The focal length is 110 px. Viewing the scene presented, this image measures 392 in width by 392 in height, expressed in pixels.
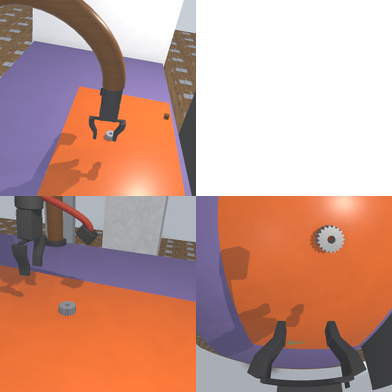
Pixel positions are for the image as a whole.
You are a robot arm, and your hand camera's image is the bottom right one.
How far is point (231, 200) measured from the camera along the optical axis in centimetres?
9.5

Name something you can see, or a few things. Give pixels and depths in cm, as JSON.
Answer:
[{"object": "key", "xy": [294, 342], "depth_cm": 30.7}, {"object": "gear", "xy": [334, 240], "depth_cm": 12.2}]

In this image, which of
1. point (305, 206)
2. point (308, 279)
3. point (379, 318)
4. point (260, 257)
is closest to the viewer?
point (305, 206)

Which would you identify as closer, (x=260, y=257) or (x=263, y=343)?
(x=260, y=257)

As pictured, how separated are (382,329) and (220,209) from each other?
32.32 inches

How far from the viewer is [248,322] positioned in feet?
0.848

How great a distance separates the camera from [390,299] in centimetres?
19.7

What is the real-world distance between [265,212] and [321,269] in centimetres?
11.9

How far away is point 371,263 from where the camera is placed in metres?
0.149

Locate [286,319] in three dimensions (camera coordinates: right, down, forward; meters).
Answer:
(-0.017, 0.057, 0.241)

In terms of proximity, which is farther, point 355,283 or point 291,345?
point 291,345

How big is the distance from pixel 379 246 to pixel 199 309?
1.552 feet

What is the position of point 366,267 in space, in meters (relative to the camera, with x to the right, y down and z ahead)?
(0.125, -0.046, 0.155)

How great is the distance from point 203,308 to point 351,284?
1.265 feet

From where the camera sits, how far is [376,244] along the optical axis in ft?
0.419

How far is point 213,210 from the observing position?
0.100 meters

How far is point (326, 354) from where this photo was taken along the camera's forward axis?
385mm

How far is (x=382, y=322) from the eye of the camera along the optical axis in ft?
0.840
